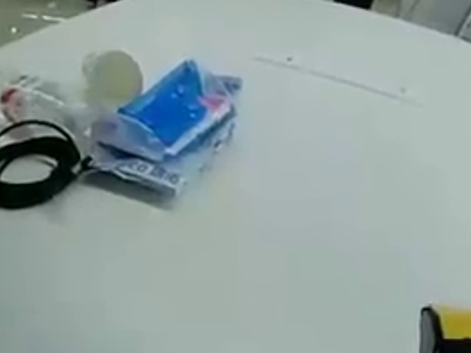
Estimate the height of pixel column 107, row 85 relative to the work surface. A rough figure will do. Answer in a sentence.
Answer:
It's 34 millimetres up.
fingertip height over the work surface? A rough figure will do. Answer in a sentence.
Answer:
The tips are 111 millimetres up.
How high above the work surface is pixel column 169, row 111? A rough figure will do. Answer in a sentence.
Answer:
Its height is 39 millimetres.
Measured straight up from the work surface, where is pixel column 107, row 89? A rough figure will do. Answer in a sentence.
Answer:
Its height is 29 millimetres.
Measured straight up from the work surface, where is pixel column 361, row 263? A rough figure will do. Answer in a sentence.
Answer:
Its height is 0 millimetres.
